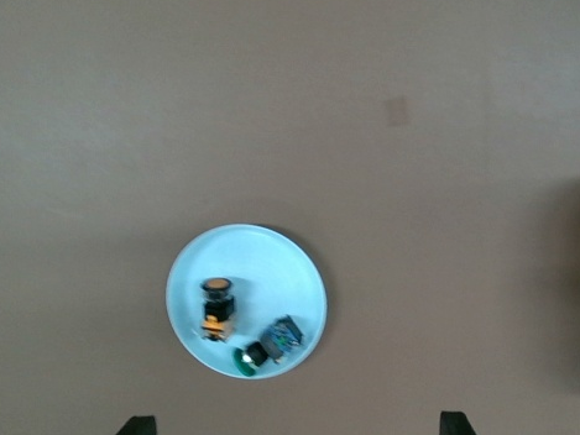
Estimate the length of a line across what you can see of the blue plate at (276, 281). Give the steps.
True span ≈ 18.6 cm
Edges: (167, 301), (325, 301)
Span in the image = 325 - 167 = 158 px
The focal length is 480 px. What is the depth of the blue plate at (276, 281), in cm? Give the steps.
Distance from the camera = focal length · true span / span in the image = 480 · 18.6 / 158 = 56.5 cm
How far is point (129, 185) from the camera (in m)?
0.555
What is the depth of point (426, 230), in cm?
53.7
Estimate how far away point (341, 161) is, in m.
0.531
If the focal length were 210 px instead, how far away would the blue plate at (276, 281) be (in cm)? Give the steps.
Distance from the camera = focal length · true span / span in the image = 210 · 18.6 / 158 = 24.7 cm
